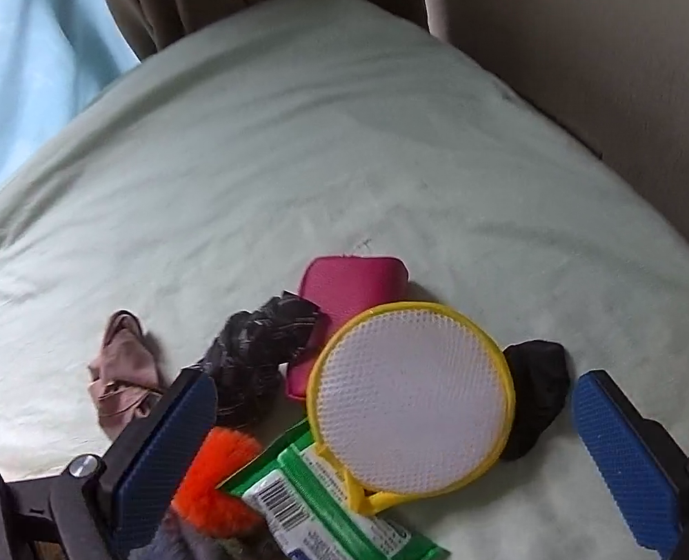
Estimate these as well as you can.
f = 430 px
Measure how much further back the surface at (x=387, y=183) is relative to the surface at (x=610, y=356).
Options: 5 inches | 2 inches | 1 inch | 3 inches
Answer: 5 inches
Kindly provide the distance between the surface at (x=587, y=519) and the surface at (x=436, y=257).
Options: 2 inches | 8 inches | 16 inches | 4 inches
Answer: 8 inches
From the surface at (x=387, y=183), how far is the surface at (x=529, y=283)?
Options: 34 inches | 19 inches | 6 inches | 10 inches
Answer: 6 inches
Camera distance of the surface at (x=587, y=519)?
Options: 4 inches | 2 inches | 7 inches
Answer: 7 inches
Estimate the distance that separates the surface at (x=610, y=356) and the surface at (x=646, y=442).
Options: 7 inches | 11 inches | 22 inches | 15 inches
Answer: 7 inches
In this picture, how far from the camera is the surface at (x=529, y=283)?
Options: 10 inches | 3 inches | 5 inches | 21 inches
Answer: 10 inches
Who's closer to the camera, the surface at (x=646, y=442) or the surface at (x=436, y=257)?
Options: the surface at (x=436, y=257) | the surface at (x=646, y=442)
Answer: the surface at (x=646, y=442)
